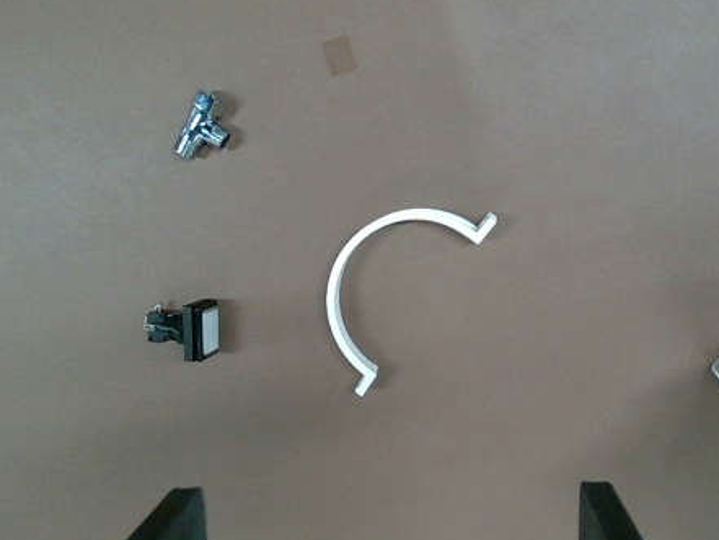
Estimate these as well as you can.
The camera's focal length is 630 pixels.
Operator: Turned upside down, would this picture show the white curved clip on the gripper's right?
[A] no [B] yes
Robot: A
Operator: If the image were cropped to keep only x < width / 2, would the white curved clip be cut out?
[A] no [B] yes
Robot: B
